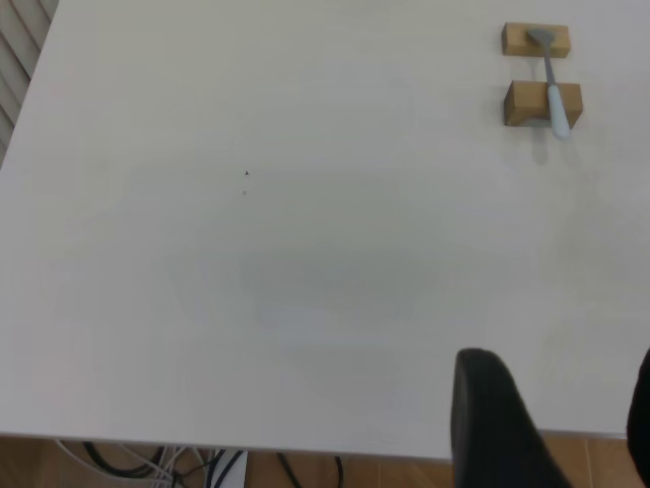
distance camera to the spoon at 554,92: 0.546 meters
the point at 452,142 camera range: 0.566 meters
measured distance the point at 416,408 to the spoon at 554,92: 0.299 meters
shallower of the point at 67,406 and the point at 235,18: the point at 67,406
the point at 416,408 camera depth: 0.463 meters
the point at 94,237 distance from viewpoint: 0.525 meters
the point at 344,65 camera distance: 0.606 meters
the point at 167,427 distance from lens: 0.458 meters
